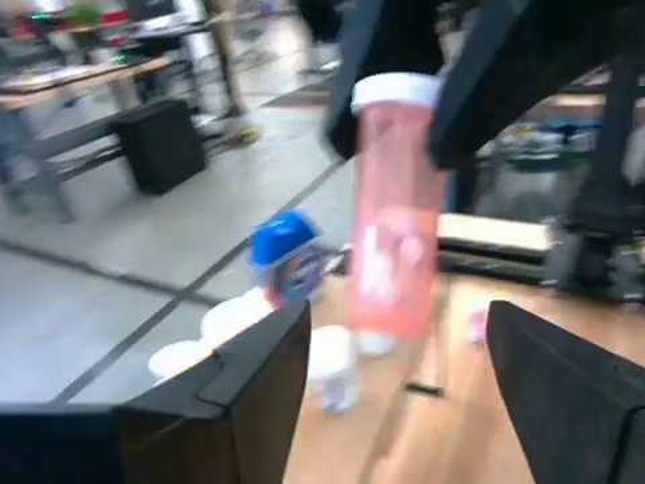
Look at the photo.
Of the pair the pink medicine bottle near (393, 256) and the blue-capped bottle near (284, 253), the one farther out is the blue-capped bottle.
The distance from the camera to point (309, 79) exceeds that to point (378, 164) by 17.7 ft.
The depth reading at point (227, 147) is 13.1 ft.
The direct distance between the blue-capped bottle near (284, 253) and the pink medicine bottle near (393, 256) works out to 0.9 ft.
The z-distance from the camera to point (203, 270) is 7.7 ft.
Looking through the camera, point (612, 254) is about 1.8 ft away.
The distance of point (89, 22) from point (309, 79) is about 8.7 ft.
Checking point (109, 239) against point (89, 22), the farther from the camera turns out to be point (89, 22).
